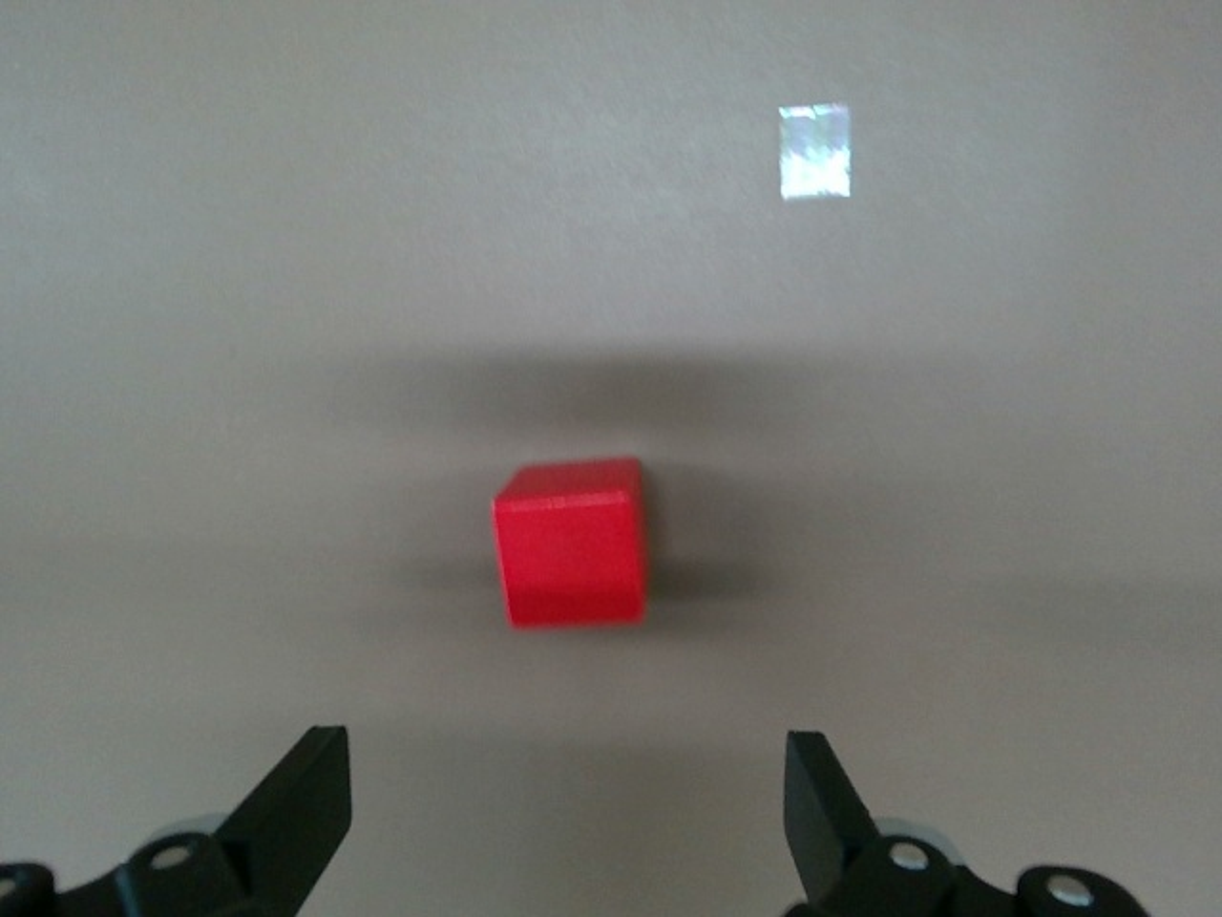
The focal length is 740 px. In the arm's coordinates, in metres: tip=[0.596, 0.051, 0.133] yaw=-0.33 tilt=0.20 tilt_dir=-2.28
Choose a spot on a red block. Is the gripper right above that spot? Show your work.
Red block: at (566, 520)
Where the gripper would land: (605, 581)
Offset right in the picture ≈ -0.013 m
Offset up in the picture ≈ 0.022 m
Picture right, in the arm's axes = (cos(yaw), sin(yaw)) = (cos(-0.33), sin(-0.33)) = (0.946, -0.324)
Picture up, in the arm's axes = (-sin(yaw), cos(yaw)) = (0.324, 0.946)
Move = offset right · picture right + offset up · picture up = -0.013 · (0.946, -0.324) + 0.022 · (0.324, 0.946) = (-0.005, 0.025) m
New position = tip + move = (0.596, 0.051) + (-0.005, 0.025) = (0.591, 0.076) m
Length of the move = √((-0.005)² + 0.025²) = 0.025 m
Lined up (within 0.02 m)? 0.025 ≥ 0.02, so no
